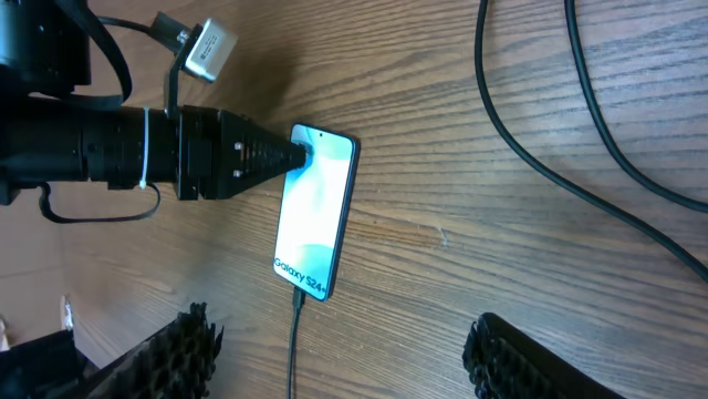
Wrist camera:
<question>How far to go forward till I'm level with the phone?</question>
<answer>0.234 metres</answer>
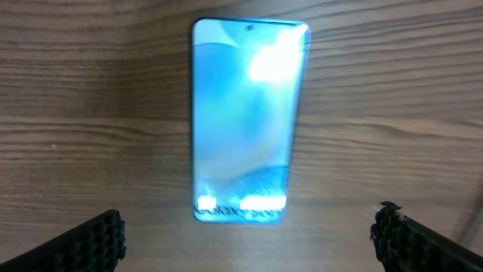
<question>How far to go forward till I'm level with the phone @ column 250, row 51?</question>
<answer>0.099 metres</answer>
